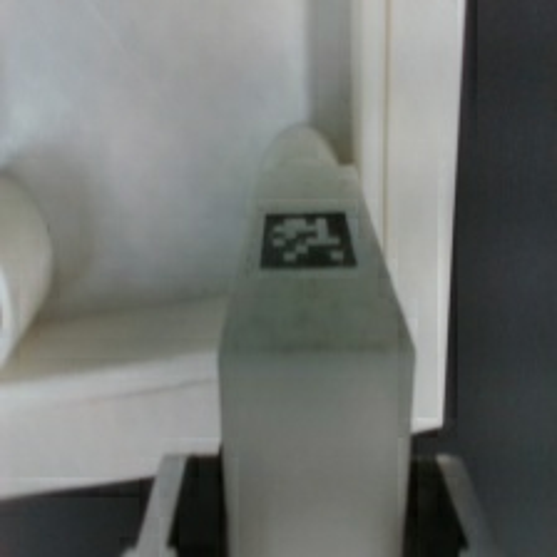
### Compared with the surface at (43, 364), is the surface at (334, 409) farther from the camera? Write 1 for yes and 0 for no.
0

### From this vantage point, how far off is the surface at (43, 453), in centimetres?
15.1 cm.

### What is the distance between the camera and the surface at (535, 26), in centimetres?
14.3 cm.

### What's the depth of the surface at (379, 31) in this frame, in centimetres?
11.6 cm.

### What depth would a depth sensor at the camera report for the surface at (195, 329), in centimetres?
15.1 cm.

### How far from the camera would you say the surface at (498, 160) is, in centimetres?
15.5 cm.

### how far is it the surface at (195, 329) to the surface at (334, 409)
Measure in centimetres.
9.9 cm.

